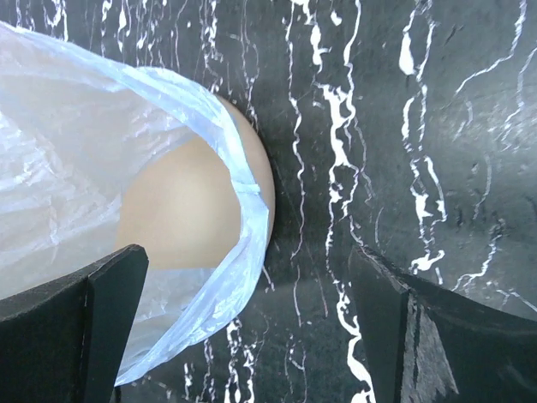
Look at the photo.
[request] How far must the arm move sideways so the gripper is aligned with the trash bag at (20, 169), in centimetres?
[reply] Roughly 8.6 cm to the left.
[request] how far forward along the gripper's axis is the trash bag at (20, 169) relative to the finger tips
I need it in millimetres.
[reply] Looks like 21 mm.
